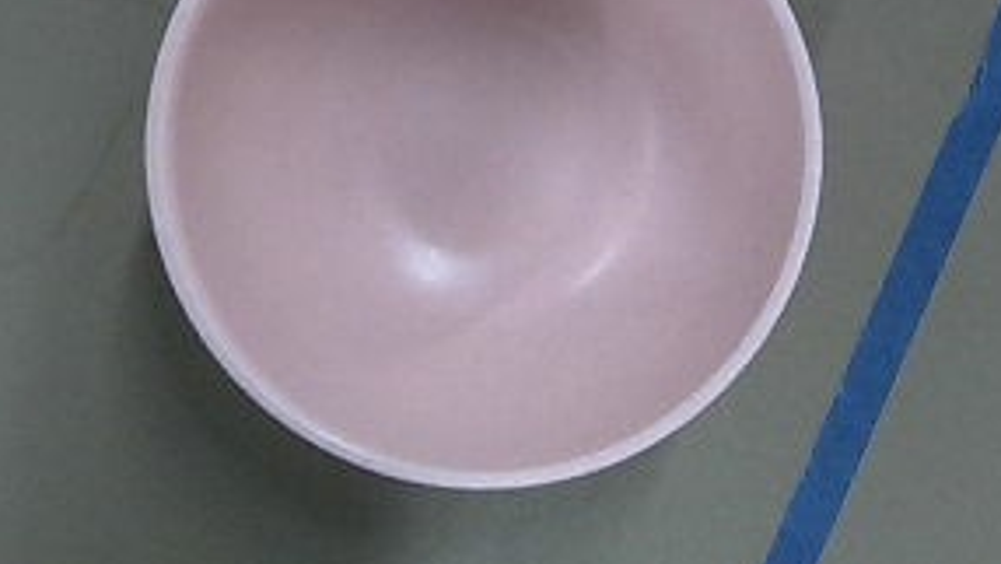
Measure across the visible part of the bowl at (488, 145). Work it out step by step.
True size ~ 12.6 cm
Opposite edges: (148, 150), (820, 150)
Apparent size = 820 - 148 = 672 px
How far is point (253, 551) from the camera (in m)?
0.353
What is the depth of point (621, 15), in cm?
33.1
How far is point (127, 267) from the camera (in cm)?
35.7
